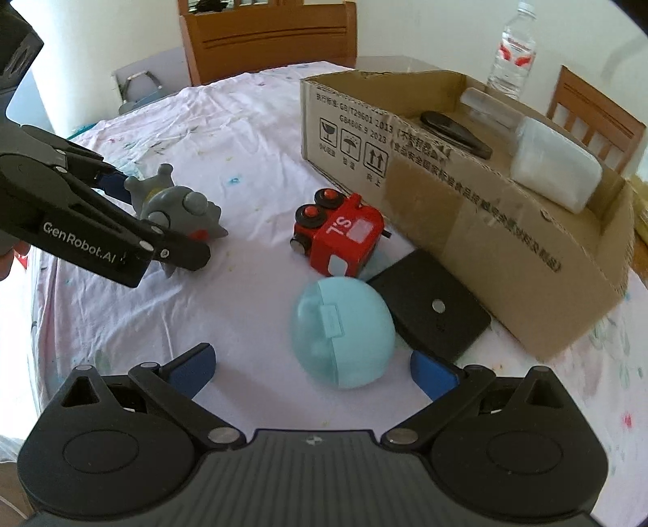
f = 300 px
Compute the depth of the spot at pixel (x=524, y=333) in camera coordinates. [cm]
14.1 centimetres.
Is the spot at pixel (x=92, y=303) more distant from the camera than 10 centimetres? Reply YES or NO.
YES.
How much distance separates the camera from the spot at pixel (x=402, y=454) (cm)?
5.0 centimetres.
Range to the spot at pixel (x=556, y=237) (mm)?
103 millimetres.
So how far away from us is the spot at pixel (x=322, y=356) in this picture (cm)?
13.3 centimetres.
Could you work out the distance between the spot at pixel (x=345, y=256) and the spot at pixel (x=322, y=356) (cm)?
5.4 centimetres.
